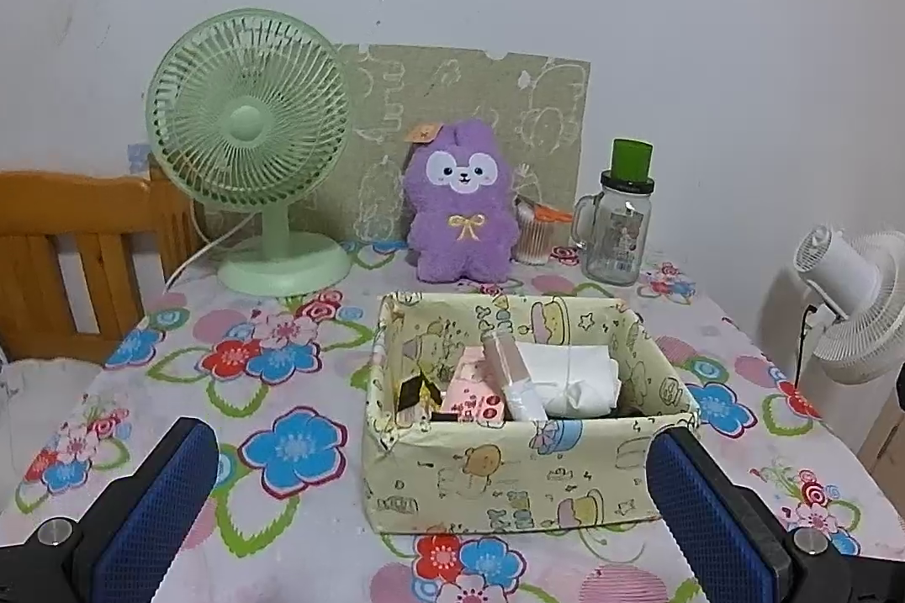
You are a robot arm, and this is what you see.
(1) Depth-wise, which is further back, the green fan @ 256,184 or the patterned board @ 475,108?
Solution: It's the patterned board.
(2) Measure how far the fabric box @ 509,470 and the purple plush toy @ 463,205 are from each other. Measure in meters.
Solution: It's about 0.407 m.
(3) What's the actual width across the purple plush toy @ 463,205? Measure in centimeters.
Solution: My estimate is 12.9 cm.
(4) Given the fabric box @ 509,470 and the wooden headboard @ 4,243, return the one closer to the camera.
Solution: It looks like the fabric box is nearer.
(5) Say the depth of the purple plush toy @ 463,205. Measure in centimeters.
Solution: Estimated at 62.6 cm.
